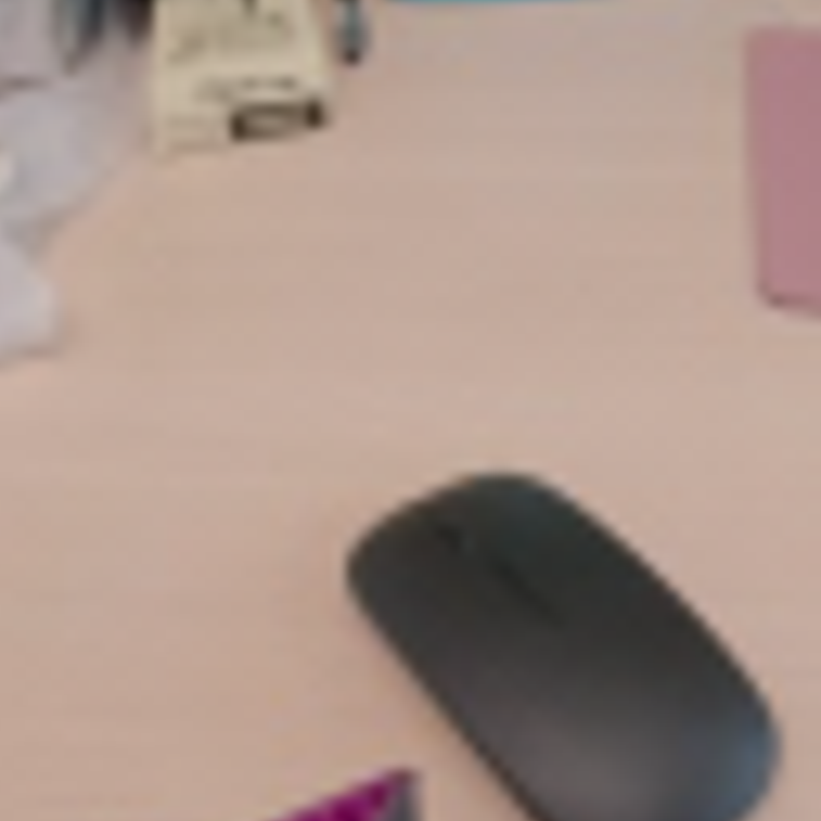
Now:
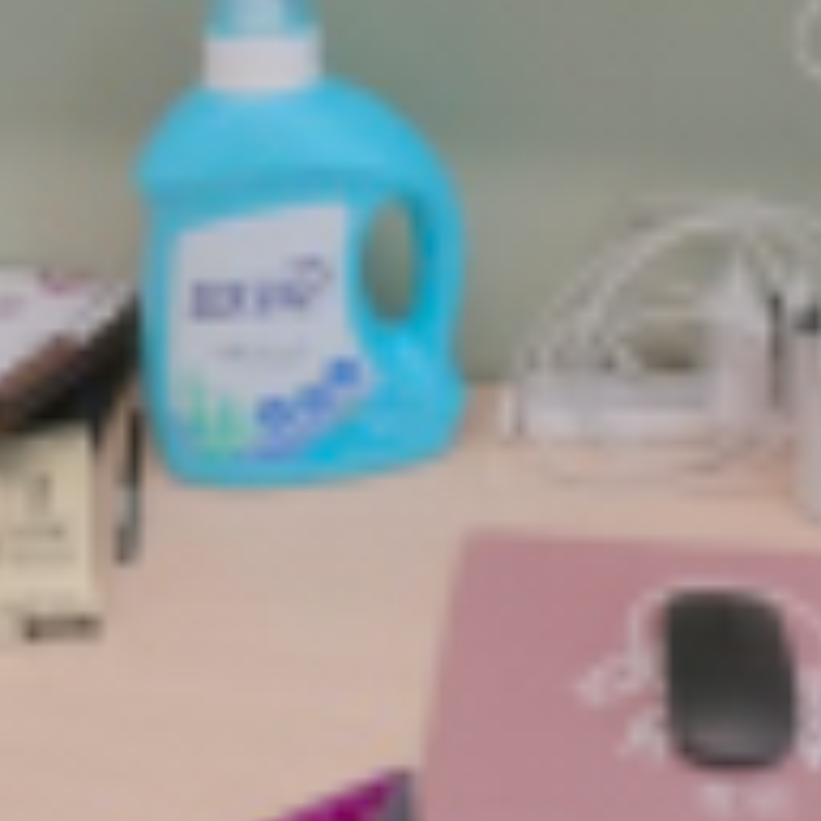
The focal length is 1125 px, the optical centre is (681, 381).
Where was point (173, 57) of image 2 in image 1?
out of view
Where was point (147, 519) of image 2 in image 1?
[372, 29]
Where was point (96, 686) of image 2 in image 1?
[323, 178]
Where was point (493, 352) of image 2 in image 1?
out of view
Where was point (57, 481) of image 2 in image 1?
out of view
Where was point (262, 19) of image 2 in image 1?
out of view
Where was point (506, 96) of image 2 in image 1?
out of view
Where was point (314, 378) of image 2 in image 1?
out of view
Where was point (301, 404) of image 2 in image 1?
out of view
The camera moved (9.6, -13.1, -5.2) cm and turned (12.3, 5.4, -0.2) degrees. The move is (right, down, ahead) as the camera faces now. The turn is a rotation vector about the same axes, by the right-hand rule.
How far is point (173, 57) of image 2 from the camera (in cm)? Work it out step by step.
In image 1: out of view, so can't triangulate
Depth ≈ 60.3 cm
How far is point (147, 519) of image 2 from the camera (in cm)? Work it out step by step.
In image 1: (372, 29)
Lens distortion: too large to triangulate
Depth ≈ 55.8 cm
